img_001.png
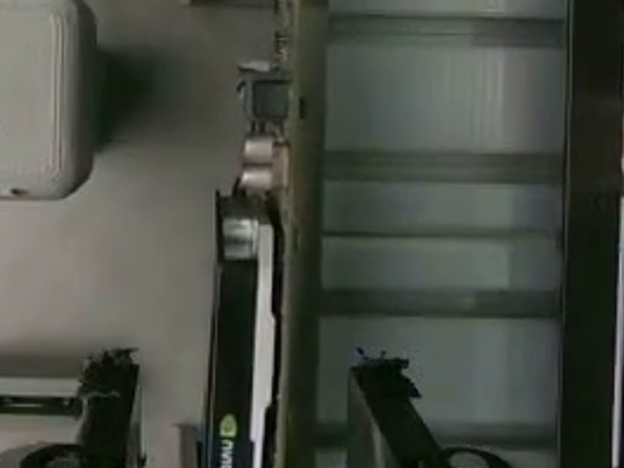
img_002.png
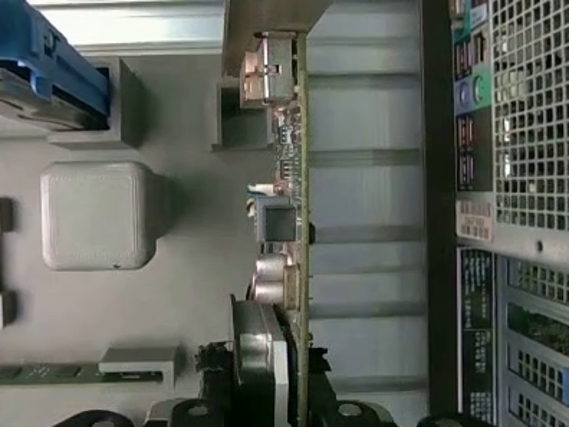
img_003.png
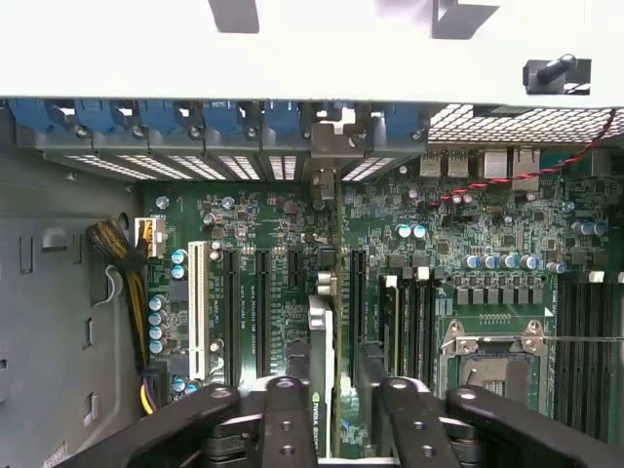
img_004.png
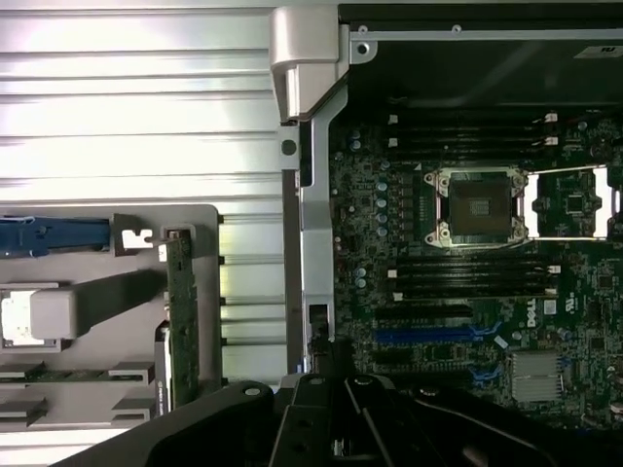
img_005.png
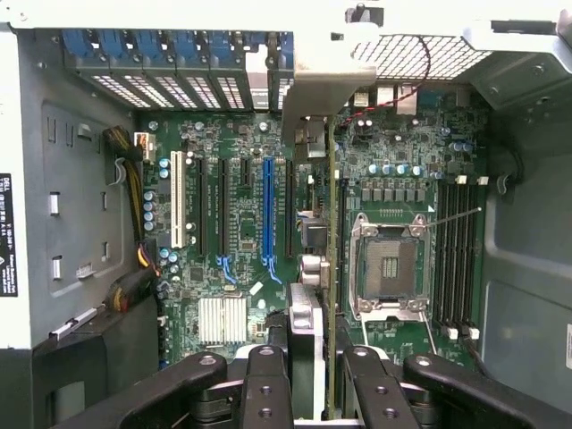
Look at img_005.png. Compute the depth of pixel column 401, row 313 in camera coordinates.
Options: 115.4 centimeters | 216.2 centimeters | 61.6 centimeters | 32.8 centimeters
32.8 centimeters
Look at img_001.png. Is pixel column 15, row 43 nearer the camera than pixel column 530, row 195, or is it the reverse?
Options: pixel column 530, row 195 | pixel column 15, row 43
pixel column 15, row 43
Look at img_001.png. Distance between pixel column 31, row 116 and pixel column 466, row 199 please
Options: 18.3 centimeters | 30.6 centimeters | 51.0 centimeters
18.3 centimeters
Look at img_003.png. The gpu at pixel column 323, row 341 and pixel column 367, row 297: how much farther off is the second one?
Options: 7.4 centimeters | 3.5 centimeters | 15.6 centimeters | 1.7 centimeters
7.4 centimeters
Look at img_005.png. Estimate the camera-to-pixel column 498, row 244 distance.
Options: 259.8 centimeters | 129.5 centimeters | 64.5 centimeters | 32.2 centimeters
32.2 centimeters
